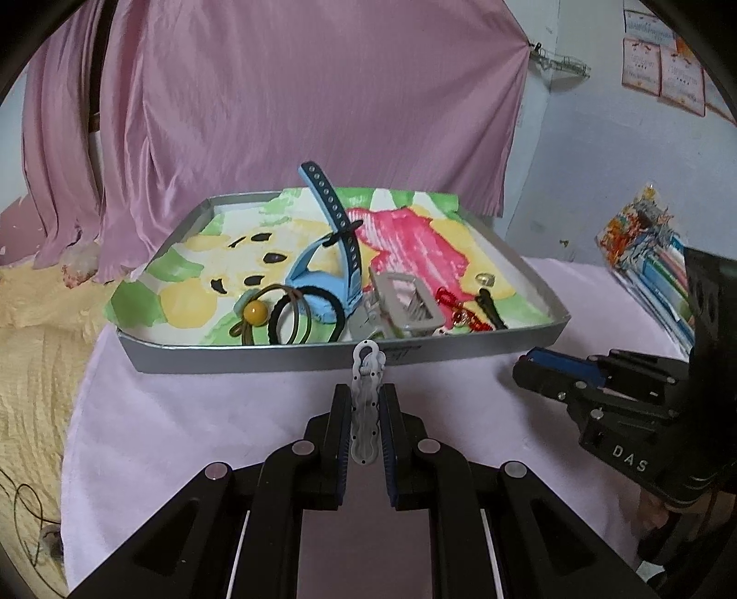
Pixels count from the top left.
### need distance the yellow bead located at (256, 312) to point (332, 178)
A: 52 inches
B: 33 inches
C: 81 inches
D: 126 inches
B

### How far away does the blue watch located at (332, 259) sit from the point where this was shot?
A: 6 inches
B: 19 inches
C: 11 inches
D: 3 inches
C

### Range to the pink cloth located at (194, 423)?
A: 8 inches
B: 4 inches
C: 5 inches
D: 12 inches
C

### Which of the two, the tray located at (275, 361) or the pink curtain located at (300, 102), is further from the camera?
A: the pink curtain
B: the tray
A

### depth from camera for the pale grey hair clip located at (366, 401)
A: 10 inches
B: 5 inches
B

